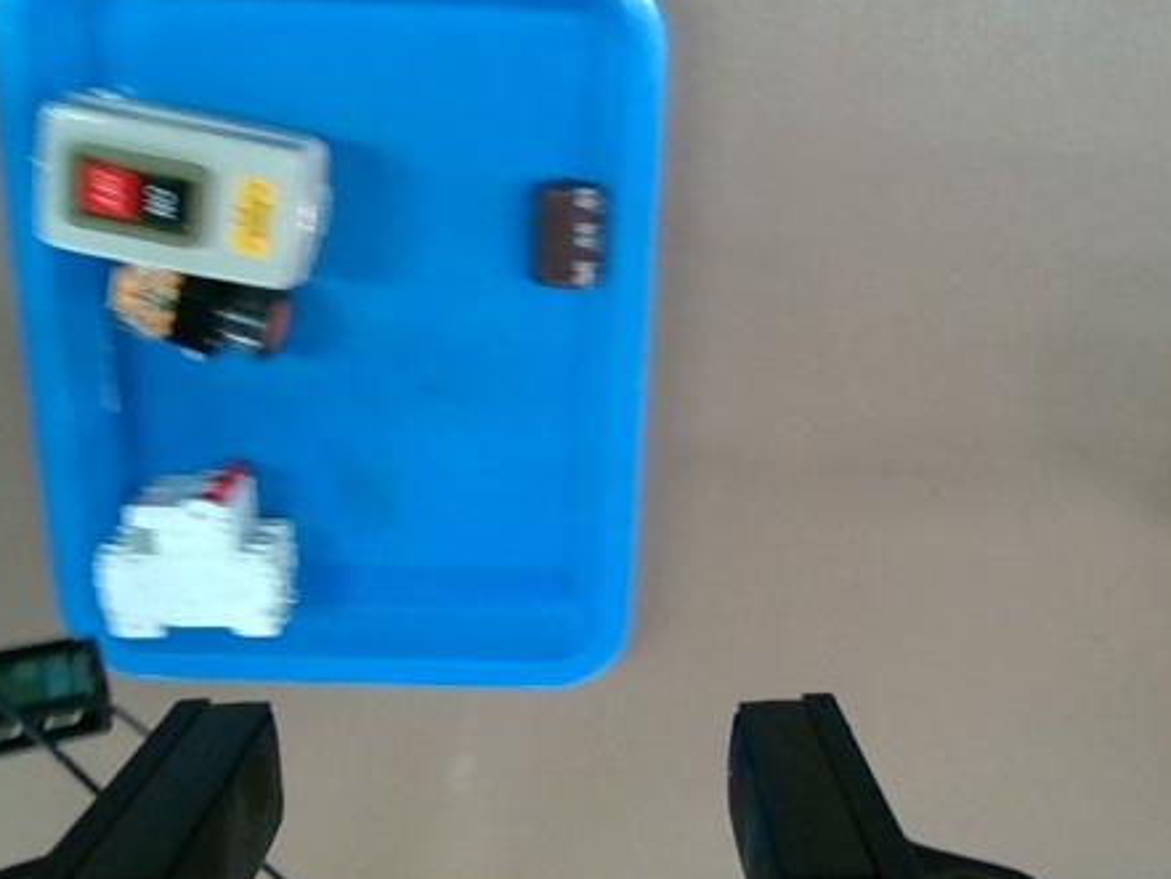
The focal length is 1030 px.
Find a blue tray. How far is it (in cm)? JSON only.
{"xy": [442, 420], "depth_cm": 48.1}
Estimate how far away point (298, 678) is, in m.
0.49
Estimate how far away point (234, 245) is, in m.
0.40
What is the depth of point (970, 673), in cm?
53.4
